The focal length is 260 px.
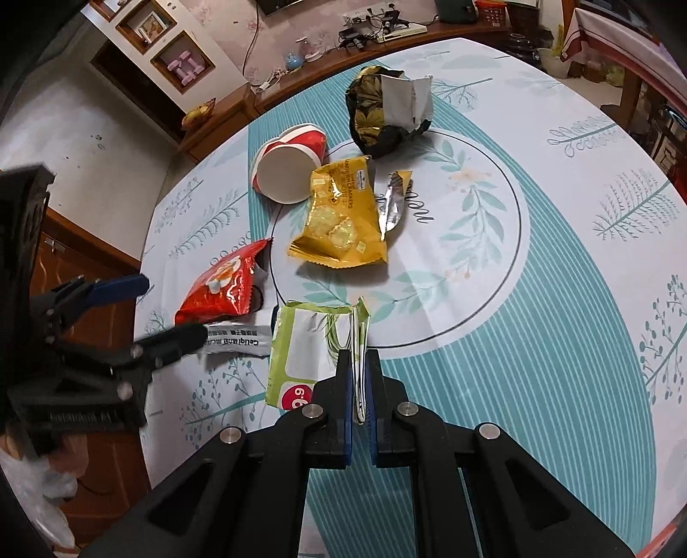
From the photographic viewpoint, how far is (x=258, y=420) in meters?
0.159

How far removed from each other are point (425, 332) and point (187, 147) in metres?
1.672

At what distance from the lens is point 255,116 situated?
121.5 centimetres

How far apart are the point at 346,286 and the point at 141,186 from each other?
310.2 centimetres

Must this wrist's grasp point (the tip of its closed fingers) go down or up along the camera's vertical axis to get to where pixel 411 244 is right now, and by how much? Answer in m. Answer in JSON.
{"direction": "up", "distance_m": 0.065}

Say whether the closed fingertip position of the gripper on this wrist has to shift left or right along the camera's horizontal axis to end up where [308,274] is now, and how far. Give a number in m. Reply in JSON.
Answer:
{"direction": "left", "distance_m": 0.033}

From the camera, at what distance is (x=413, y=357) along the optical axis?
14.0cm

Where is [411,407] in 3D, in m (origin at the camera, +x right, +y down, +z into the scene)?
(0.018, 0.038, 0.077)

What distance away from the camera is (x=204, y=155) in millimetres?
1254

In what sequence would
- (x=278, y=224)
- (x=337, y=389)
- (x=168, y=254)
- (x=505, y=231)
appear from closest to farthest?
(x=337, y=389), (x=505, y=231), (x=278, y=224), (x=168, y=254)

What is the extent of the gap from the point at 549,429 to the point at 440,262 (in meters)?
0.121

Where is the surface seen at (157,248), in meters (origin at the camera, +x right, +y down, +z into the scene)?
(-0.307, -0.062, 0.324)

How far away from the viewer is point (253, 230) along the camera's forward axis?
9.04 inches

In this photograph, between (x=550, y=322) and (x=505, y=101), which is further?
(x=505, y=101)

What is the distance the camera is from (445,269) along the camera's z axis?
0.152 m

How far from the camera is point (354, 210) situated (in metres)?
0.166

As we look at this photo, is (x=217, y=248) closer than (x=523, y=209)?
No

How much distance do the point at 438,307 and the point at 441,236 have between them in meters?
0.048

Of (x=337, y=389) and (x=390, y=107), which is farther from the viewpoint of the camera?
(x=390, y=107)

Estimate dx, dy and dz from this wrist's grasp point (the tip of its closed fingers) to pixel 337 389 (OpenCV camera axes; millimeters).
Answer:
(-7, 0, -41)

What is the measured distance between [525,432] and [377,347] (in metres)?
0.100

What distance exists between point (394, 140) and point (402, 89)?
4.5 cm

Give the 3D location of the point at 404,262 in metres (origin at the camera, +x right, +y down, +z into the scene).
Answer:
(0.031, -0.016, 0.163)

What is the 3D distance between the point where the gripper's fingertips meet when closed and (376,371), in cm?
3.3

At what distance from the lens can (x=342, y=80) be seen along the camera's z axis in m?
0.301

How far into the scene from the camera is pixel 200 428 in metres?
0.174

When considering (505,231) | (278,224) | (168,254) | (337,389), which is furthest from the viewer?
(168,254)
